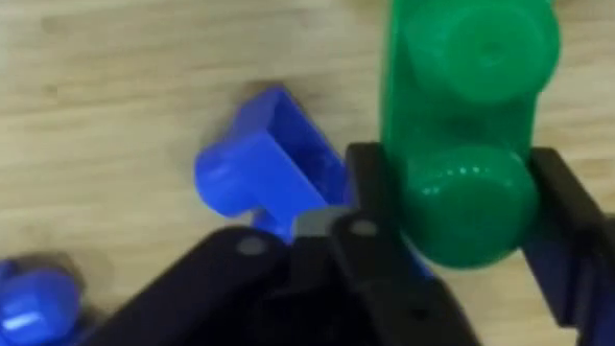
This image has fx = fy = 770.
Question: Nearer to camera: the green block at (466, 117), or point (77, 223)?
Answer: Out of the green block at (466, 117) and point (77, 223), closest to the camera is the green block at (466, 117).

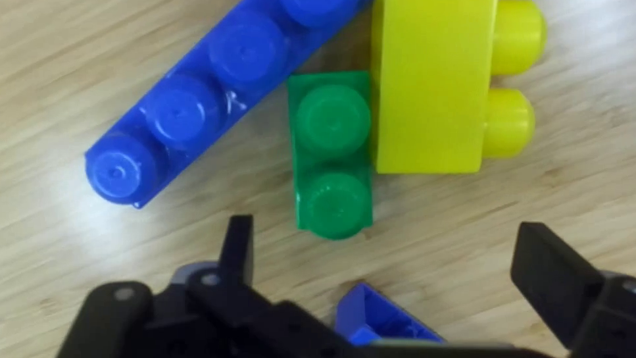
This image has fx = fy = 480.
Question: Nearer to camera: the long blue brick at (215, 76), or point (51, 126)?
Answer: Out of the long blue brick at (215, 76) and point (51, 126), closest to the camera is the long blue brick at (215, 76).

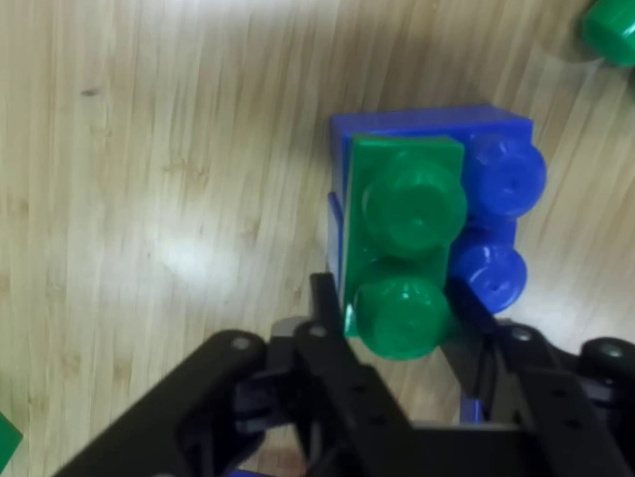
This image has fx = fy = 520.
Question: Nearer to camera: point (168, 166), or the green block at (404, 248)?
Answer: Out of point (168, 166) and the green block at (404, 248), closest to the camera is the green block at (404, 248).

